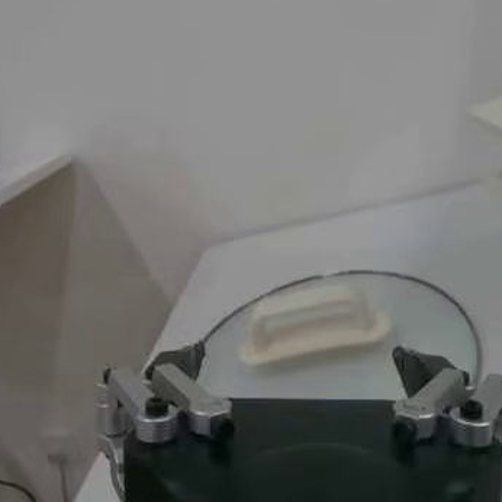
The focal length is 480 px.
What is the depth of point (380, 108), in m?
0.657
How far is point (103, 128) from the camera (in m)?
0.720
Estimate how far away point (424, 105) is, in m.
0.648
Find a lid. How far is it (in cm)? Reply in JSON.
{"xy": [369, 312], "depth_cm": 42.1}
